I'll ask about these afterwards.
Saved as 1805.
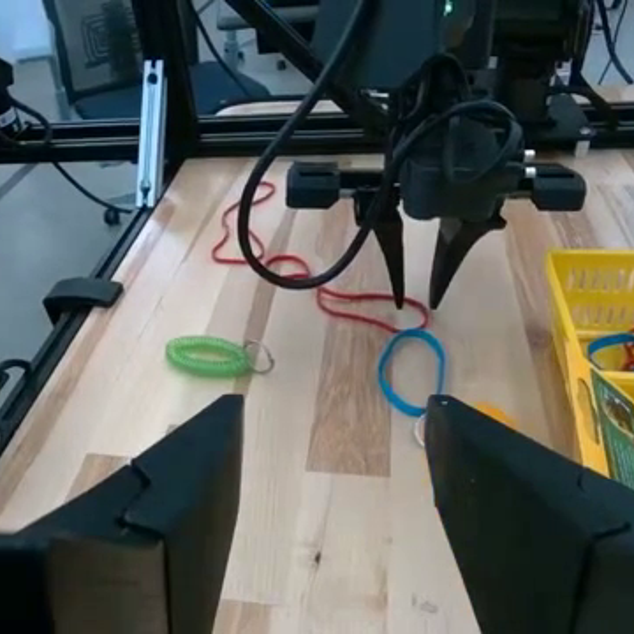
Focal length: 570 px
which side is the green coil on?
left
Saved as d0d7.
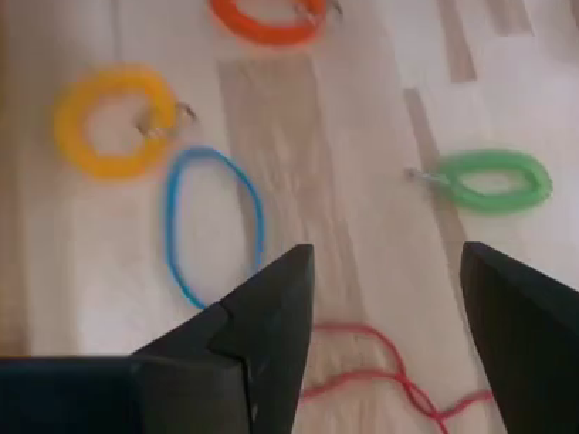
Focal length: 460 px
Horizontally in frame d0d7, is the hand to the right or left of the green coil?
left
